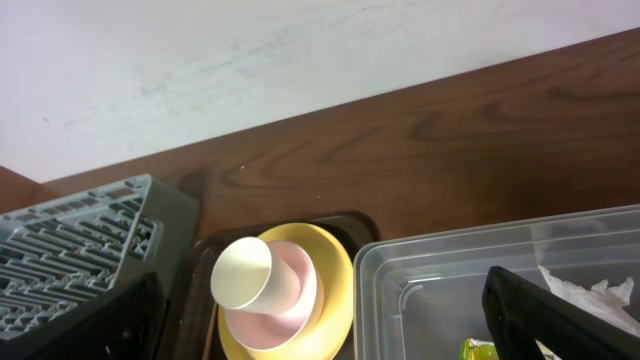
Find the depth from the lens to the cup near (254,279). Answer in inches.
13.3 inches
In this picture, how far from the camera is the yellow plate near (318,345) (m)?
0.342 metres
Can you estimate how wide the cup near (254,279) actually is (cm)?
9.4 centimetres
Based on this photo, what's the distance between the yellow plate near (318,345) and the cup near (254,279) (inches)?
3.8 inches
